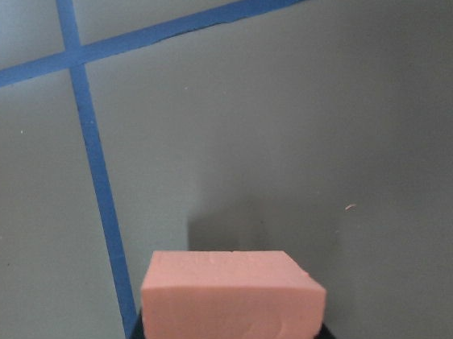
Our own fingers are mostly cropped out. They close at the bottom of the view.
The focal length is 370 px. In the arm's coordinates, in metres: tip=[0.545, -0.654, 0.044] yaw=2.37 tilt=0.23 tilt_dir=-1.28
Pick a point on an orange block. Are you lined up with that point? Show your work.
Orange block: pixel (230, 315)
Where the gripper would land: (224, 322)
Error right in the picture ≈ 0.007 m
Error up in the picture ≈ 0.015 m
Picture right, in the arm's axes = (cos(yaw), sin(yaw)) = (cos(2.37), sin(2.37)) = (-0.717, 0.697)
Picture up, in the arm's axes = (-sin(yaw), cos(yaw)) = (-0.697, -0.717)
Move = error right · picture right + error up · picture up = 0.007 · (-0.717, 0.697) + 0.015 · (-0.697, -0.717) = (-0.015, -0.006) m
Target = tip + move = (0.545, -0.654) + (-0.015, -0.006) = (0.530, -0.660) m
Length of the move = √((-0.015)² + (-0.006)²) = 0.016 m
Lined up (within 0.02 m)? 0.016 < 0.02, so yes
